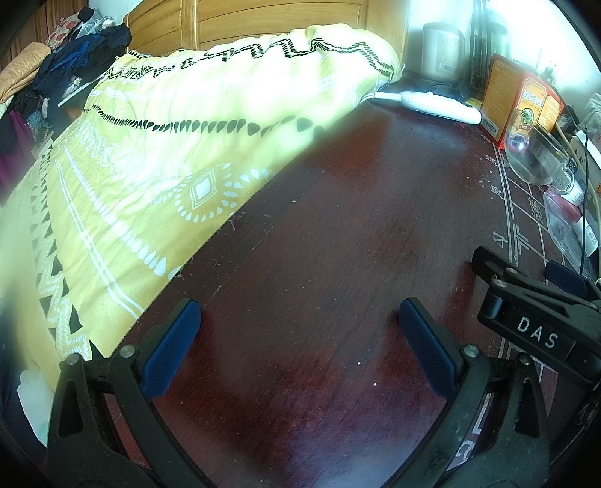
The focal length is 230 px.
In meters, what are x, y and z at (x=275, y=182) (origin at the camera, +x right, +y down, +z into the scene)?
(-0.016, -0.045, 0.171)

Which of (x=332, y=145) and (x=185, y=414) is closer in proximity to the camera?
(x=185, y=414)

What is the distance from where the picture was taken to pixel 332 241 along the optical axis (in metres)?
0.141

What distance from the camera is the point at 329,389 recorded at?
0.092m

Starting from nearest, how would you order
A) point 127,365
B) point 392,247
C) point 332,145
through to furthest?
point 127,365
point 392,247
point 332,145

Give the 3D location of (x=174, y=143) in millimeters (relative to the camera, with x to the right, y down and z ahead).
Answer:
(-180, -144, 286)

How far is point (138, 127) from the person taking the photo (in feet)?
1.107

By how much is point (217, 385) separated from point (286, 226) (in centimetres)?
10.2

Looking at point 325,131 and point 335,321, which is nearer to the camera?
point 335,321

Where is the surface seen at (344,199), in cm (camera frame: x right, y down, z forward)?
(3.4, -3.0, 16.2)

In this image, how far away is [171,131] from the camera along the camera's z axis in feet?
0.968

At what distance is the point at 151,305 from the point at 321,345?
0.324 feet

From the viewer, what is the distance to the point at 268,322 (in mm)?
112

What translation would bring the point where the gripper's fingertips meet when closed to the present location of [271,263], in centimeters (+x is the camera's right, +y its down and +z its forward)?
(-1.5, -2.2, 0.1)

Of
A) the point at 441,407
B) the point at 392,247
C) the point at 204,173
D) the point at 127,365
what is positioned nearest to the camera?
the point at 127,365

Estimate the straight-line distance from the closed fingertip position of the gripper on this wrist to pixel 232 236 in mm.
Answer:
57

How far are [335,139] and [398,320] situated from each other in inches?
6.79

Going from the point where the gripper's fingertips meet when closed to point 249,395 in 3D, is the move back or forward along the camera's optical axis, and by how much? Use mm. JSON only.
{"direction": "back", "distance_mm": 41}

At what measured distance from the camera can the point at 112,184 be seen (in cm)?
30.3

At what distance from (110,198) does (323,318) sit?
0.373 m

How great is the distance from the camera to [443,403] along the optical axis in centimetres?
8.0

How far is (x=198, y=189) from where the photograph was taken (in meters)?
0.224

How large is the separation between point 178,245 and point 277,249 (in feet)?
0.377

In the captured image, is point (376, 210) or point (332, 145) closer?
point (376, 210)

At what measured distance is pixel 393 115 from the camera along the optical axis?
254 millimetres

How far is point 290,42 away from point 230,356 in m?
0.460

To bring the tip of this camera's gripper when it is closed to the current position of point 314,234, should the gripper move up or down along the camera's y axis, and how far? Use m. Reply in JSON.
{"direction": "up", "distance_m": 0.039}
